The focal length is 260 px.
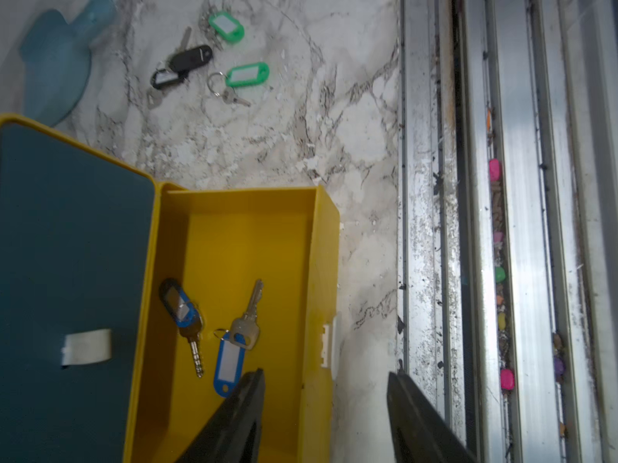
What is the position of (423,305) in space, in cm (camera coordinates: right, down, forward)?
(8.9, 5.4, 19.6)

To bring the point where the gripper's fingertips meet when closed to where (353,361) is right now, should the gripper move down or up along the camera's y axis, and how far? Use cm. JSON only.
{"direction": "down", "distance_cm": 4.0}

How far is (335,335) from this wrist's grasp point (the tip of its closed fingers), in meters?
0.108

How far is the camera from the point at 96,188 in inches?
5.44

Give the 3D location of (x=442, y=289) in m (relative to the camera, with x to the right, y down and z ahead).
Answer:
(0.103, 0.042, 0.194)

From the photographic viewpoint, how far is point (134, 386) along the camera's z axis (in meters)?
0.155

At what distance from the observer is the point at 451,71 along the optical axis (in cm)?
20.7

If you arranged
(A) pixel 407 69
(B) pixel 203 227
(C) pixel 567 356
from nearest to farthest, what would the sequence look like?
1. (C) pixel 567 356
2. (A) pixel 407 69
3. (B) pixel 203 227

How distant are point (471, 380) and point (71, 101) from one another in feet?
1.644

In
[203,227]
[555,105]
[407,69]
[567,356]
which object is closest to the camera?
[567,356]

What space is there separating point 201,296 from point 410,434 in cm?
21.2

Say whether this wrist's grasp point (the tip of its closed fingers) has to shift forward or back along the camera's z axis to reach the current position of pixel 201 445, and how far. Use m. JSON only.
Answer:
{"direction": "back", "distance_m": 0.033}

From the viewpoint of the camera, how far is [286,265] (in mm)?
218

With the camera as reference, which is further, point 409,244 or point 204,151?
point 204,151

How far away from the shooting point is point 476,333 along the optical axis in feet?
0.571

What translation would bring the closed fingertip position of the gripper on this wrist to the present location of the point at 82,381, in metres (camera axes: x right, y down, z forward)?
(-0.115, 0.016, 0.037)

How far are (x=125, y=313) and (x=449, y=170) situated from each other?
235 mm

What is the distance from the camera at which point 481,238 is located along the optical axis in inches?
6.94

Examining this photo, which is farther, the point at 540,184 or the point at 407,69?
the point at 407,69

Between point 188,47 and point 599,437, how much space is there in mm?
454

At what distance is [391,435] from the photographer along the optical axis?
7.3cm

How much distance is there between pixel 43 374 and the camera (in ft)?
0.386

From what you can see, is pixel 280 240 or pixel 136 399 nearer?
pixel 136 399

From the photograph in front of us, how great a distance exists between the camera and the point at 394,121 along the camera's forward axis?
21.1cm

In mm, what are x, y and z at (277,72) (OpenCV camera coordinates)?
(-30, -143, 254)

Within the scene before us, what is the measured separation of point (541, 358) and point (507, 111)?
160 millimetres

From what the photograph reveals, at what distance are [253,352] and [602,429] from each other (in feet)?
0.751
